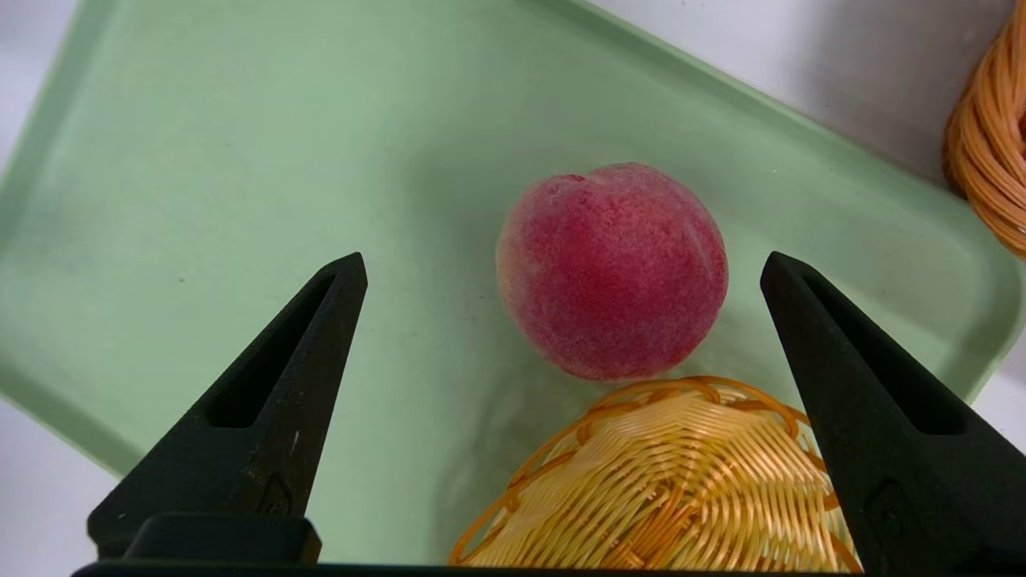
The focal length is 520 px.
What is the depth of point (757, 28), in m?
0.195
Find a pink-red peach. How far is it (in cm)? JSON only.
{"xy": [614, 268], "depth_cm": 13.4}
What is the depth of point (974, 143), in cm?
11.4
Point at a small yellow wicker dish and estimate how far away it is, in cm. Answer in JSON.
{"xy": [681, 490], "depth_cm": 18.8}
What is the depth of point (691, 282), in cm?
13.9
